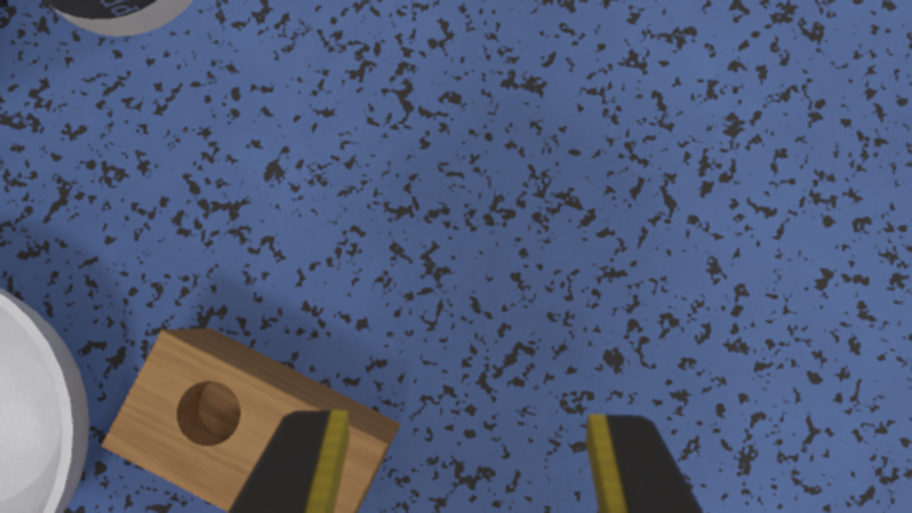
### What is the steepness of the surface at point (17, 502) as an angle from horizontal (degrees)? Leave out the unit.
38

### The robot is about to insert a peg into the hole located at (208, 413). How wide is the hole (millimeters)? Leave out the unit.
19

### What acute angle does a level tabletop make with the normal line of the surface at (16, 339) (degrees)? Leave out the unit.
51

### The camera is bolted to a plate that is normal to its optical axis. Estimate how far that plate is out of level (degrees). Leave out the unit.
5

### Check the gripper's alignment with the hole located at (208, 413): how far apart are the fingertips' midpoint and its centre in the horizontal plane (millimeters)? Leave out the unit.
77

